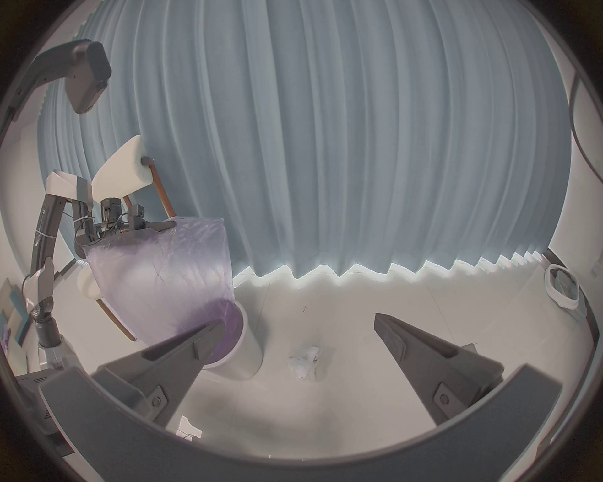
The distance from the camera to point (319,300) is 66.9 centimetres.
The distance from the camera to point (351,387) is 38.1 centimetres.
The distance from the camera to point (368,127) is 43.1 centimetres.
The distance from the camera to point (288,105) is 42.1 centimetres.
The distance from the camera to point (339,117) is 41.7 centimetres.
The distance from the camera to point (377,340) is 49.7 centimetres.
